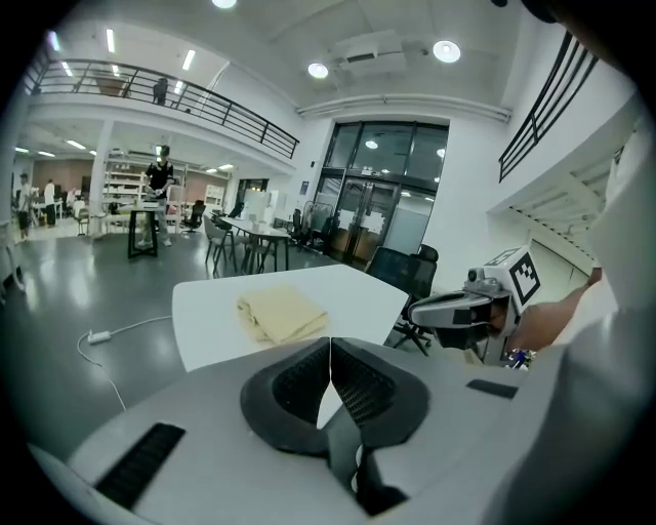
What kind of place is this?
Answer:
A large indoor workspace with a balcony
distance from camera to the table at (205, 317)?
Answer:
1.2 feet
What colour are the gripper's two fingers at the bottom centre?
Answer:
Black
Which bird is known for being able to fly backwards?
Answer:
The hummingbird
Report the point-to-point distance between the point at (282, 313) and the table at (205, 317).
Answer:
0.7 feet
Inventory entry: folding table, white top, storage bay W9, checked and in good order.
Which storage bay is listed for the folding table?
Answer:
The folding table is listed in storage bay W9.
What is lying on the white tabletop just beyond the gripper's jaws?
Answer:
A folded cloth
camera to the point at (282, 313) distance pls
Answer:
1.4 feet
